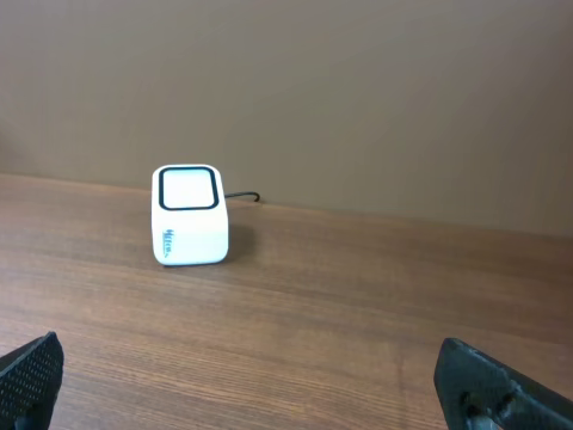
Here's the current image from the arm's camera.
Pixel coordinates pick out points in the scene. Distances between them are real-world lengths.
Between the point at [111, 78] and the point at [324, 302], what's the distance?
roughly 19 inches
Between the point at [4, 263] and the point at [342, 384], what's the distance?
roughly 16 inches
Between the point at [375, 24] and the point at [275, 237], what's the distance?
roughly 12 inches
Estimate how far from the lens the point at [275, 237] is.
roughly 21 inches
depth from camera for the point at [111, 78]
roughly 23 inches
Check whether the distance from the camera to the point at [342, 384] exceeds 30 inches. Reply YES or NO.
NO
